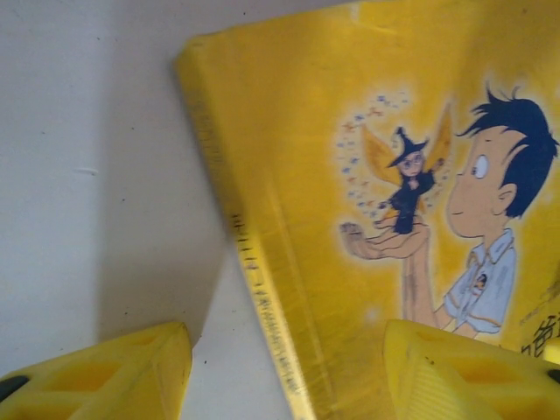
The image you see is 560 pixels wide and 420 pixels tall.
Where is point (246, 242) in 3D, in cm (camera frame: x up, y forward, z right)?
(-0.8, 8.7, -0.9)

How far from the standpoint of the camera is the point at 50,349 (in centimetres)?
7.9

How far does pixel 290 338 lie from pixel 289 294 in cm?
1.3

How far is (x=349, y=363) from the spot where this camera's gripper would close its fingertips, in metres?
0.025

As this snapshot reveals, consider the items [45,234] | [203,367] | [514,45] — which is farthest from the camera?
[514,45]

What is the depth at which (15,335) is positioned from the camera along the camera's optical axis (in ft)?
0.247

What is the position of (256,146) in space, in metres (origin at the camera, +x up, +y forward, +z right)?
(0.015, 0.081, -0.006)

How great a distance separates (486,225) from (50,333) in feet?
0.461

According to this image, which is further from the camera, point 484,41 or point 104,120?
point 484,41

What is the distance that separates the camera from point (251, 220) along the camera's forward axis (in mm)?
83

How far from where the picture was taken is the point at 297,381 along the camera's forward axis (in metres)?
0.097

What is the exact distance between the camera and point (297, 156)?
86 millimetres

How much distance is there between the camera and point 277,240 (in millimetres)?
87

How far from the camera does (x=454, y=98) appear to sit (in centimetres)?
11.0

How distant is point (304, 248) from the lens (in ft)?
0.297

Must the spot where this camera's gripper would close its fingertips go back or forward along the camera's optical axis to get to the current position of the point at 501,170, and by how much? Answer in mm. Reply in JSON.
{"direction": "forward", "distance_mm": 34}

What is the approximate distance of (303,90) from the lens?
3.32 inches

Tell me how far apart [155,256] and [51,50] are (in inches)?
1.96

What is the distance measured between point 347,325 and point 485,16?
0.359 ft

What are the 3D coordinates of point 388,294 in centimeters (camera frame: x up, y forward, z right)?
(-2.7, 10.7, 3.4)

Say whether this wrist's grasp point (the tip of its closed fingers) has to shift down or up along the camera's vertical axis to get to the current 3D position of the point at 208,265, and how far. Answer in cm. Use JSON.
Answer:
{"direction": "up", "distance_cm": 2.0}

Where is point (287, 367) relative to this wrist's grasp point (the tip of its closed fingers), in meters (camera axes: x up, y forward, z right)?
(-0.011, 0.005, 0.000)

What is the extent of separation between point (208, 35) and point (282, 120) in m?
0.024

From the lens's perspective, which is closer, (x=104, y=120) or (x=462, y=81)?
(x=104, y=120)

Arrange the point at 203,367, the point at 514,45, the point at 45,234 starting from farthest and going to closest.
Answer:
the point at 514,45 > the point at 203,367 > the point at 45,234

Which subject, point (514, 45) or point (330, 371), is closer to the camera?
point (330, 371)

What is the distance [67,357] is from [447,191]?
0.115m
